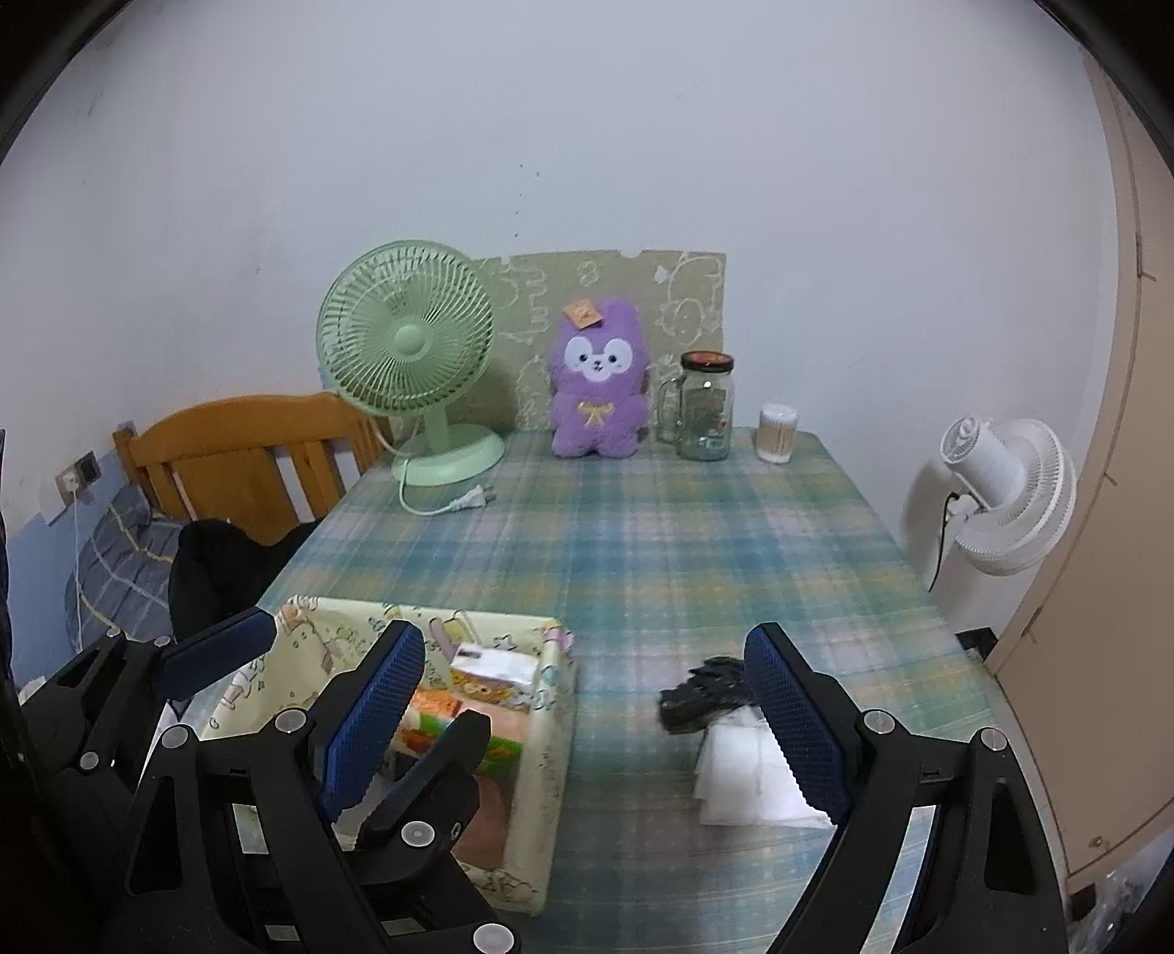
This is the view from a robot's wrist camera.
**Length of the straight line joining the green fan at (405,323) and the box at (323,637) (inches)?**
About 13.3 in.

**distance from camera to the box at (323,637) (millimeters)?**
About 280 mm.

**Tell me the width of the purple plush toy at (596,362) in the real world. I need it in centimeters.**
About 12.7 cm.

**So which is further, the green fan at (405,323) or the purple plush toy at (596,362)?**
The purple plush toy.

